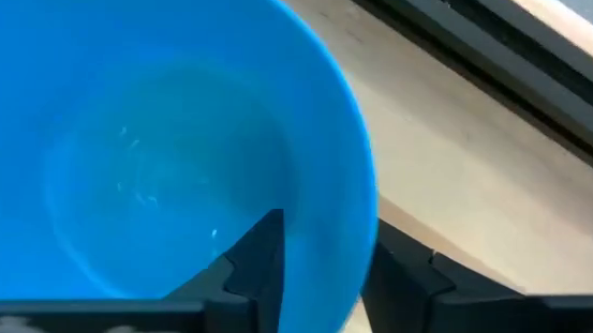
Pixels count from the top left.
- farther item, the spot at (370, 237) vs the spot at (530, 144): The spot at (530, 144)
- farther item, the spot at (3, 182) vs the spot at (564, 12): The spot at (564, 12)
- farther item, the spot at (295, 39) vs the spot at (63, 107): The spot at (63, 107)
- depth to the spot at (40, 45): 92 millimeters
